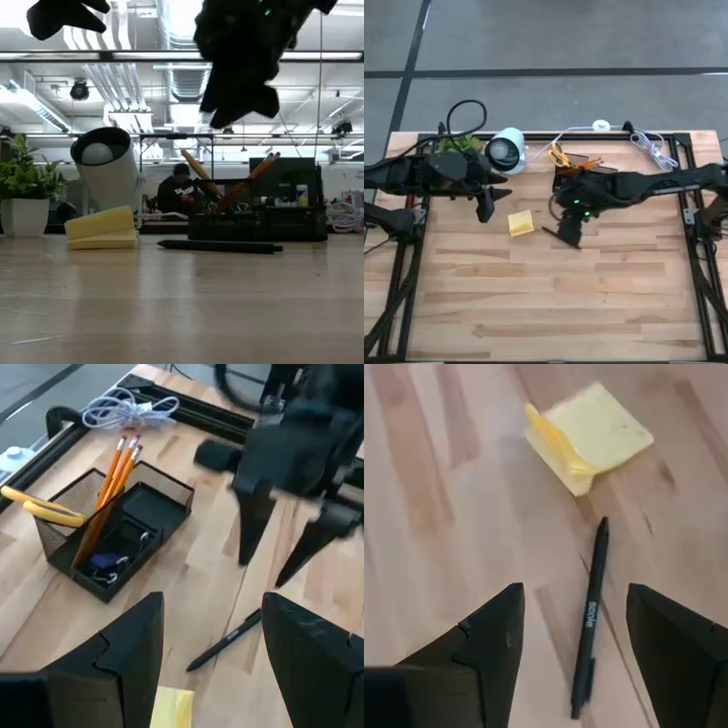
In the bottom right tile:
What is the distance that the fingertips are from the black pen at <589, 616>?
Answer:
My estimate: 0.13 metres.
